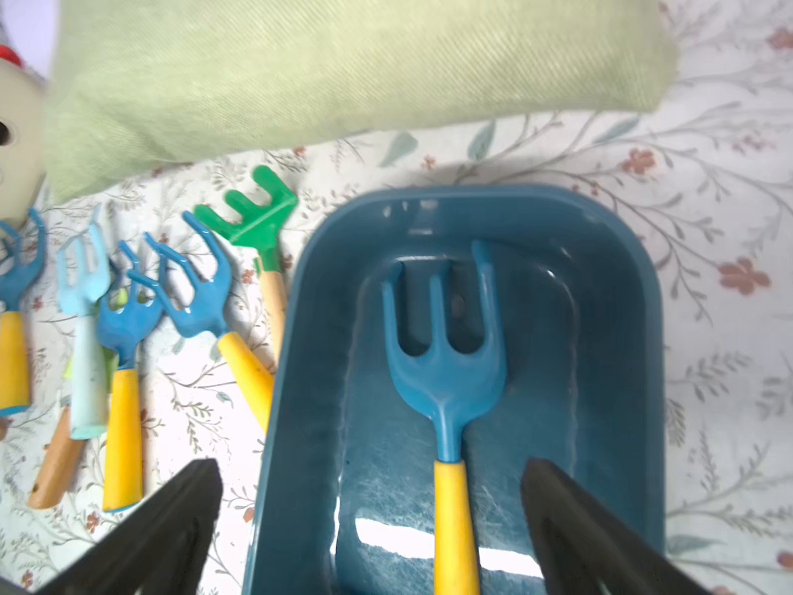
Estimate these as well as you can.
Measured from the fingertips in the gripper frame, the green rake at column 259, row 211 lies 93mm left, 21mm up and 208mm forward.
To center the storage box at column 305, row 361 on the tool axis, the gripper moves 38mm left and 31mm down.
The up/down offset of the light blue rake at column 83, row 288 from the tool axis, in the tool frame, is 57mm down.
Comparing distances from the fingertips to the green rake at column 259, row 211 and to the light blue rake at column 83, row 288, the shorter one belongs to the green rake.
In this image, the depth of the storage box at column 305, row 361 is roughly 191mm.
